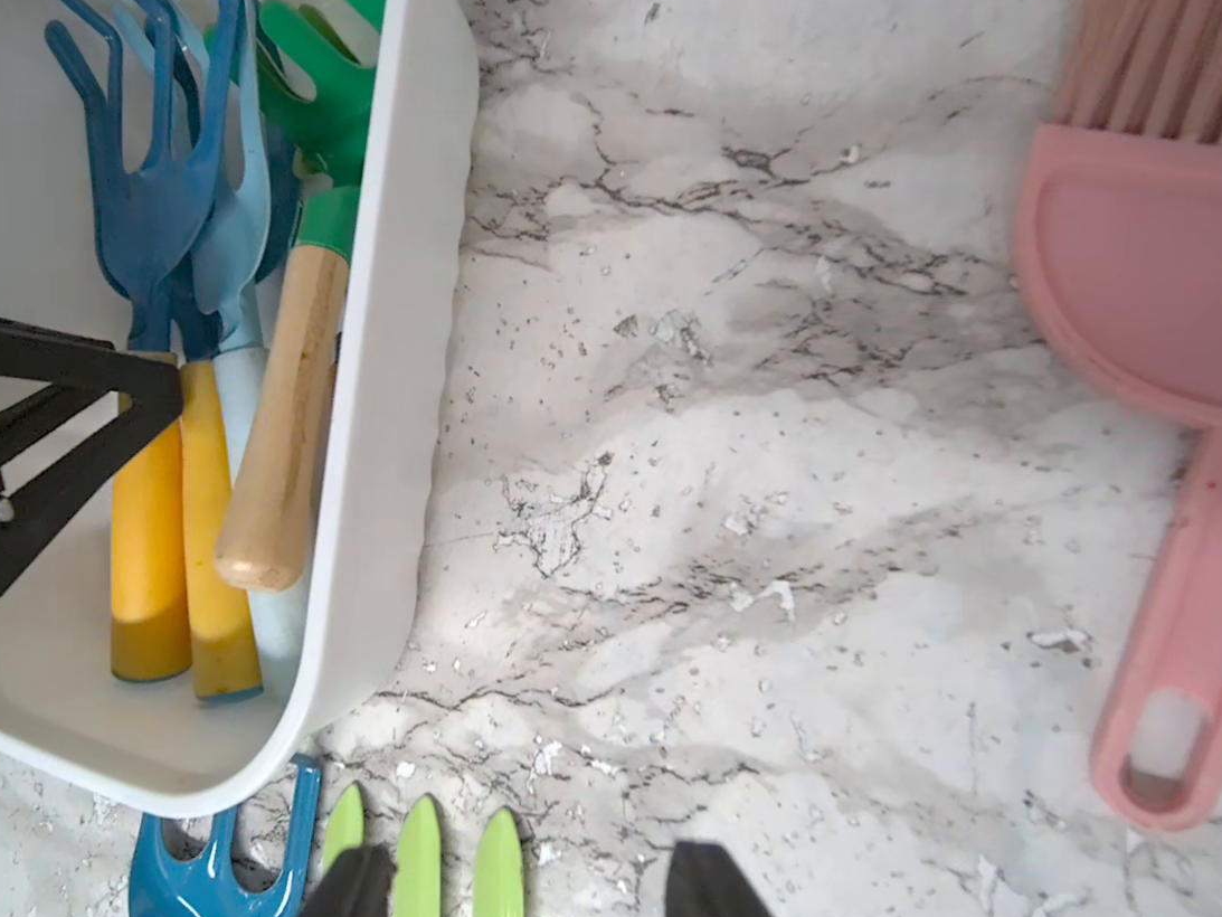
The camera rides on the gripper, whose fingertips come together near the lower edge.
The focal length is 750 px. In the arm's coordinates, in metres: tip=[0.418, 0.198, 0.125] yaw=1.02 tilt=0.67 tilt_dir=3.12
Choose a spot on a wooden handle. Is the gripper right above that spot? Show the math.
Wooden handle: at (262, 555)
Spot straight below the gripper: (676, 715)
Offset right in the picture ≈ -0.090 m
Offset up in the picture ≈ 0.040 m
Picture right, in the arm's axes = (cos(yaw), sin(yaw)) = (cos(1.02), sin(1.02)) = (0.523, 0.852)
Picture up, in the arm's axes = (-sin(yaw), cos(yaw)) = (-0.852, 0.523)
Move = offset right × picture right + offset up × picture up = -0.090 × (0.523, 0.852) + 0.040 × (-0.852, 0.523) = (-0.081, -0.056) m
Target = tip + move = (0.418, 0.198) + (-0.081, -0.056) = (0.337, 0.142) m
Length of the move = √((-0.081)² + (-0.056)²) = 0.098 m
Lined up (within 0.02 m)? 0.098 ≥ 0.02, so no
